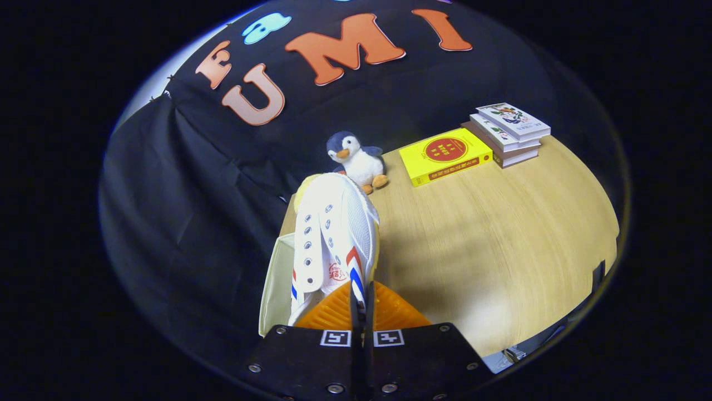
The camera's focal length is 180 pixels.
Query: What is the distance between the camera and point (260,97) in inches? Round it. Leave out the unit.
Result: 22
Query: Find the depth of point (216,240). Answer in inches. Round it. Leave out the unit.
Result: 27
Query: Any small plush penguin in view? Return a boolean.
Result: True
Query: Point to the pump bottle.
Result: Not in this picture.
Query: Tell me the distance from the viewpoint to the light wooden bench at (489,233). Answer in inches. Round it. Leave out the unit.
Result: 12
Query: Point to a pale storage box.
Result: (277,283)
